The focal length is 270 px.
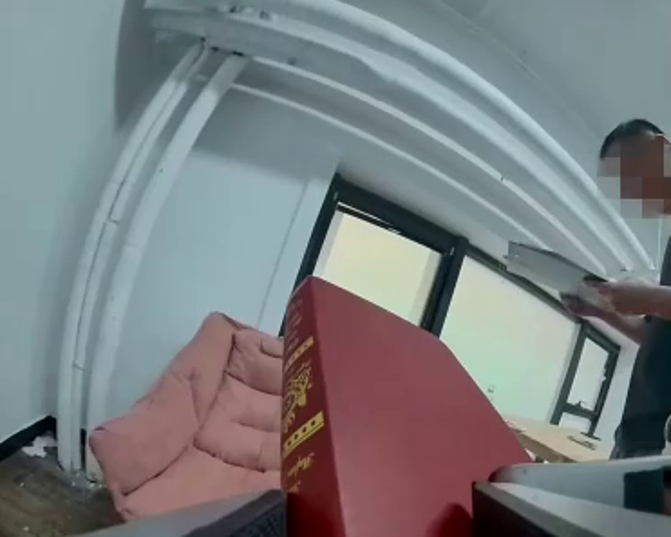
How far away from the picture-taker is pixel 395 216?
5.565 feet

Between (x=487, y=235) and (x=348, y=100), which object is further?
(x=487, y=235)

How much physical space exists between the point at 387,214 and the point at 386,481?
1686mm

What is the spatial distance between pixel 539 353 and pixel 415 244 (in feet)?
4.788

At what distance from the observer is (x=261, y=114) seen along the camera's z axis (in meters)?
1.358

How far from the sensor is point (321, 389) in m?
0.112

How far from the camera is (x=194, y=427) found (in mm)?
736

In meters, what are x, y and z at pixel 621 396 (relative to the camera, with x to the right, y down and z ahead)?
(3.113, 1.177, 1.773)

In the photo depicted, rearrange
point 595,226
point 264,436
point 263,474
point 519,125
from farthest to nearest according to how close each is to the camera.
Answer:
point 595,226 → point 519,125 → point 264,436 → point 263,474

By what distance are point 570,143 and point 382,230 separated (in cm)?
156.4

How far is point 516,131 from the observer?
1.017 metres

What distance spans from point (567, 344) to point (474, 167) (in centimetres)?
190.1

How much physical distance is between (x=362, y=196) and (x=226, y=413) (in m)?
1.361

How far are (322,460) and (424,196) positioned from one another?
1578mm

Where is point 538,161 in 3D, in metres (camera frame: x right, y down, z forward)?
(0.925, -0.570, 1.116)

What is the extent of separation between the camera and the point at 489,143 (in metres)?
1.182

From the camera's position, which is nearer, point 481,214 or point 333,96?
point 333,96

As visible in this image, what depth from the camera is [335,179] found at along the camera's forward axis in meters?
1.648

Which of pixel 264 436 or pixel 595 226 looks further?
pixel 595 226

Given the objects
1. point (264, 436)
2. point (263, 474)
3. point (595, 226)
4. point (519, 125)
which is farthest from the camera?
point (595, 226)

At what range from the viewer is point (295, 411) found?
0.368ft

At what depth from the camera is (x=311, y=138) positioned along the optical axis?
4.543ft

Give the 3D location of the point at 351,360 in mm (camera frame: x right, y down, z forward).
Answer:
(8, 46, 131)
